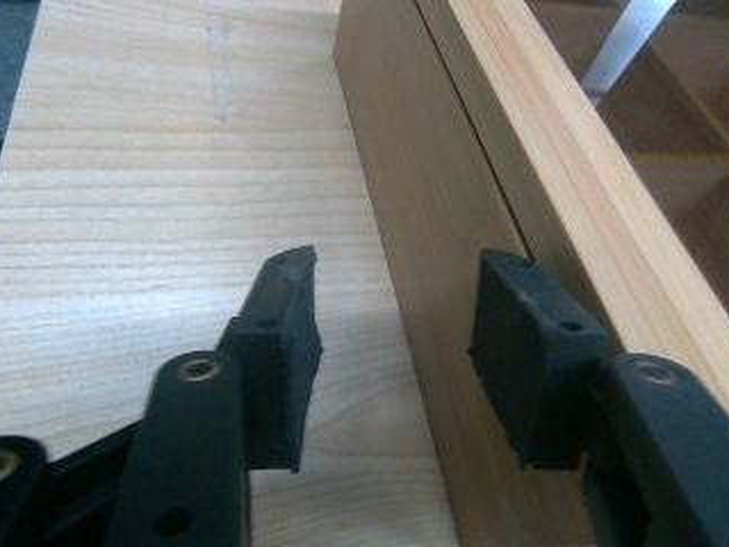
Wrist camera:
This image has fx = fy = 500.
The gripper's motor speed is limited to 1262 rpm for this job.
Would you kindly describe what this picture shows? Two dark gripper fingers are held open above a pale wood-grained surface, beside an upright wooden panel with a darker brown compartmented area beyond it.
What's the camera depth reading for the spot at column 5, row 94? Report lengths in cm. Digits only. 96.1
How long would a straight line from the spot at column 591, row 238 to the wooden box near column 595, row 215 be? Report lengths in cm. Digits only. 0.6
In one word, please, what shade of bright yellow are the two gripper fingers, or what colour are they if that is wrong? Black
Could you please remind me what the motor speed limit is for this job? The motor speed limit is 1262 rpm.
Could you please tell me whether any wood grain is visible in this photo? Yes, it is.
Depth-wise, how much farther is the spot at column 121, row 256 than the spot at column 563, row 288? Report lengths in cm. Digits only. 8.3
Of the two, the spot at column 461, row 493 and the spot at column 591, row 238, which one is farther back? spot at column 461, row 493
